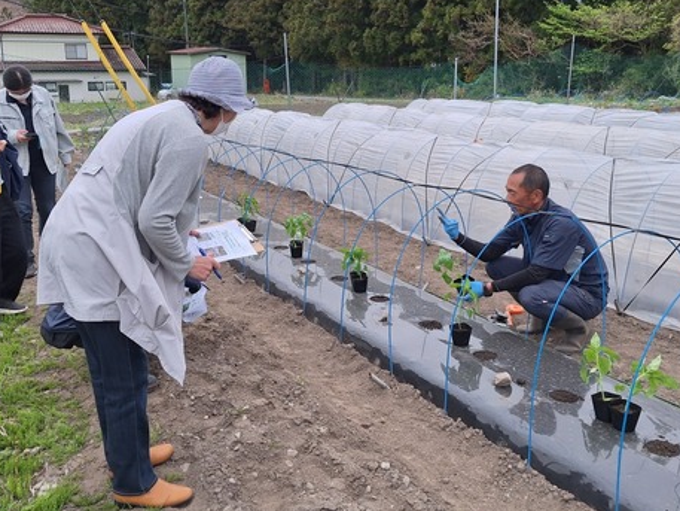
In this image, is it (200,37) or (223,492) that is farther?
(200,37)

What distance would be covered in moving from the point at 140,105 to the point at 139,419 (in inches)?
1038

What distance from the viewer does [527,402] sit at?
3.48 meters

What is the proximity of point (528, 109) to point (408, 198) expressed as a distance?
281 inches

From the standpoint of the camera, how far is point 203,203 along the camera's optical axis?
8.72m

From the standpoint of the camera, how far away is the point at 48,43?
100ft

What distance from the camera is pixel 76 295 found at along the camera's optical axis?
2171 mm

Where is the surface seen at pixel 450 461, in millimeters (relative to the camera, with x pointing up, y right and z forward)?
(-1006, 540, 3157)

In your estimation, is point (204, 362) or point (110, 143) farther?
point (204, 362)

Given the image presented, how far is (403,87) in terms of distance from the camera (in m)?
26.7

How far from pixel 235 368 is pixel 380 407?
3.04 ft

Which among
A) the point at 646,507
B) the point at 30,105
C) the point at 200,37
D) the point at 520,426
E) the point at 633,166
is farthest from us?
the point at 200,37

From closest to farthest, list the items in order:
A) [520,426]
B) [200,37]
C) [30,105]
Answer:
[520,426]
[30,105]
[200,37]

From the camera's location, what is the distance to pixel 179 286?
7.91 feet

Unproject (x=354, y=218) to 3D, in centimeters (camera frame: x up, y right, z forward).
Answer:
(52, 20, 862)

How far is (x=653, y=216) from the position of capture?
5.55m

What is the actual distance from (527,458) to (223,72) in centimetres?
229

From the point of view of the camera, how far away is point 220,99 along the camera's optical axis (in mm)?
2203

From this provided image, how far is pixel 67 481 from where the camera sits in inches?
110

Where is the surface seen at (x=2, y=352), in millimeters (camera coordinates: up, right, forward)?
(-601, -2111, 3936)

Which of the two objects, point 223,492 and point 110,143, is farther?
point 223,492

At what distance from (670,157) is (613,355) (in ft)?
20.8

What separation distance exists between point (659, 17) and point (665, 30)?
1.76ft
